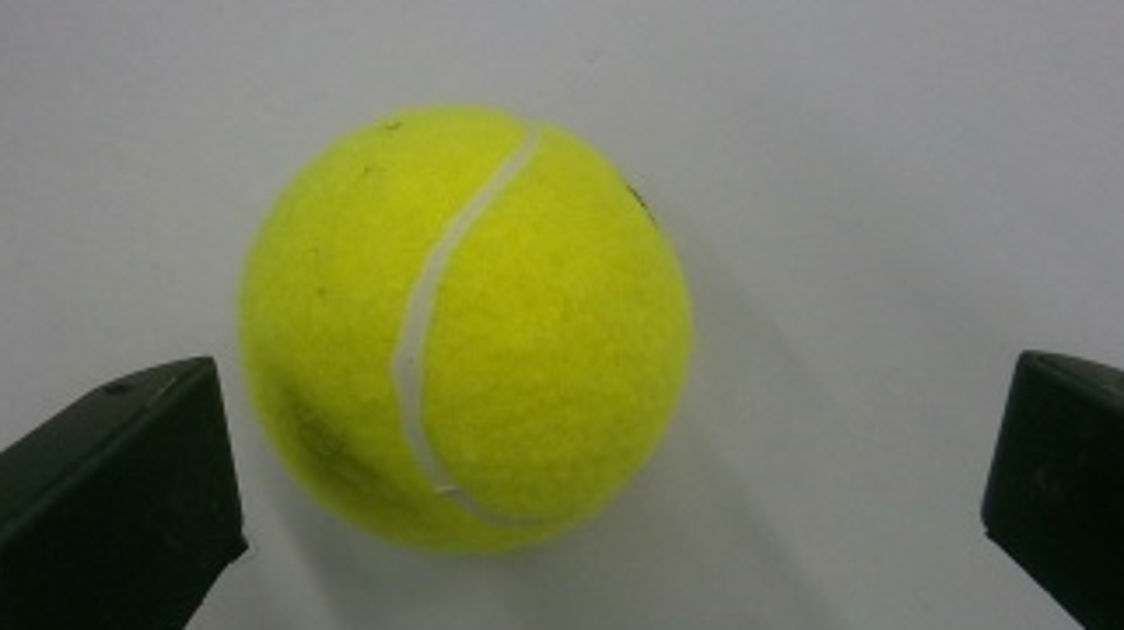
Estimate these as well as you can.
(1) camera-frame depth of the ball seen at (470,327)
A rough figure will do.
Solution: I'd estimate 3 in.
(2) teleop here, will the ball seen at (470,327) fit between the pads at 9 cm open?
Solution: Yes.
